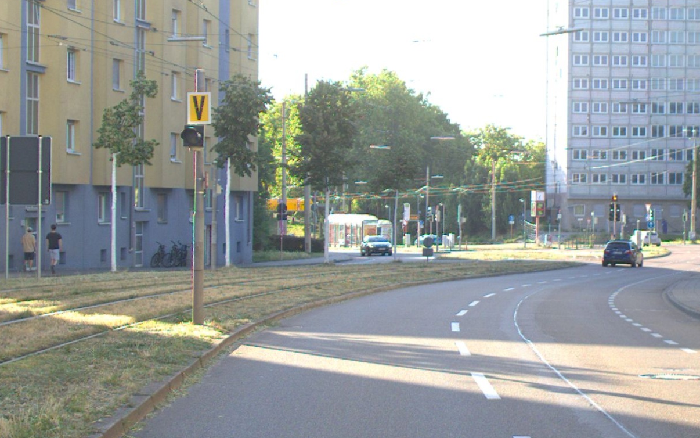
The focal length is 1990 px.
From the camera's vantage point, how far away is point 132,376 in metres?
16.4

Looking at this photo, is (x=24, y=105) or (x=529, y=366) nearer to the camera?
(x=529, y=366)

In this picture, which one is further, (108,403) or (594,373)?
(594,373)

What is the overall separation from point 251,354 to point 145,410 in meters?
7.05

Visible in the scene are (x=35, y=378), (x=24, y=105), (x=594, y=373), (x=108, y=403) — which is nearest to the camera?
(x=108, y=403)

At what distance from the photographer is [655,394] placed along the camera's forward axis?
680 inches

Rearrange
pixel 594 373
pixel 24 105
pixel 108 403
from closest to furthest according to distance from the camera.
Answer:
pixel 108 403 < pixel 594 373 < pixel 24 105

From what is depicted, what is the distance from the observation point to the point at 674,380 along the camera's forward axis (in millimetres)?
18785

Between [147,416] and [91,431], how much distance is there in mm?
1234

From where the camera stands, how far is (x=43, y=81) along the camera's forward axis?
75.3 metres

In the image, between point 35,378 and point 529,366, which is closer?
point 35,378

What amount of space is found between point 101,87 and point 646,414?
65.5 metres

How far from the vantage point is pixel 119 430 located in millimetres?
12866

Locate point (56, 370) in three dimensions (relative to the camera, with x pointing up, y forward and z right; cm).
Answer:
(-135, 1789, -263)

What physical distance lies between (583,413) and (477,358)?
6.13m

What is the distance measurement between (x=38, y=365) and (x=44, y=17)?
5857cm

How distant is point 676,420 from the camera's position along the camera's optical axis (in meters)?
14.9

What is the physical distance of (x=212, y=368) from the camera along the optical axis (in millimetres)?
19142

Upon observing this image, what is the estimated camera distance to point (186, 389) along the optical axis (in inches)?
663

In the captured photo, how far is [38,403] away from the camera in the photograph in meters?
14.5

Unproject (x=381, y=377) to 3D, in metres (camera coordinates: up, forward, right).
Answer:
(-1.49, 18.78, 0.30)

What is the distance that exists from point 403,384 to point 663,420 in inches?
148

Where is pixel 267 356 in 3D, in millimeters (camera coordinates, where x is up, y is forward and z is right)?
(-1478, 21470, -889)
